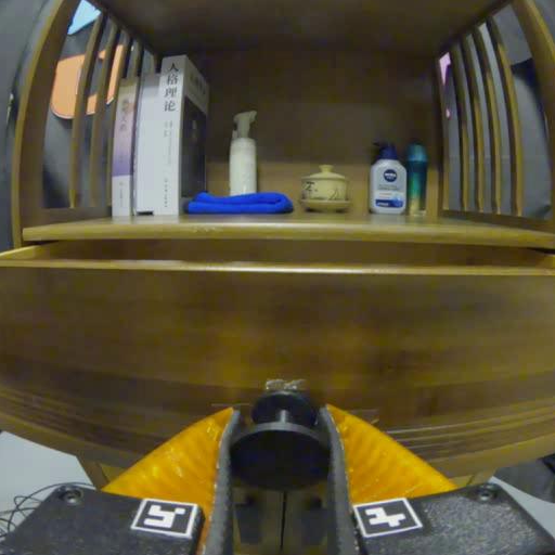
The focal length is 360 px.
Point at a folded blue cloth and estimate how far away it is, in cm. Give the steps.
Pixel: (239, 203)
Endpoints: (188, 203), (292, 203)
Size in the image = 292 - 188 = 104 px
Physical size ≈ 14.2 cm
Distance from the camera = focal length × physical size / size in the image = 360 × 14.2 / 104 = 49.2 cm
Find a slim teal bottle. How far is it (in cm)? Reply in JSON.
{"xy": [416, 176], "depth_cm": 55.7}
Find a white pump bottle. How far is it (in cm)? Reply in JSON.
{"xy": [243, 157], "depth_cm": 53.5}
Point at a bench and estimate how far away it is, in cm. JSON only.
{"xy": [297, 230], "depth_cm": 26.3}
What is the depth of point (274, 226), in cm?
26.6
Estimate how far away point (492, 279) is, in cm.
13.5
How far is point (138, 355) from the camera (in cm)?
14.4
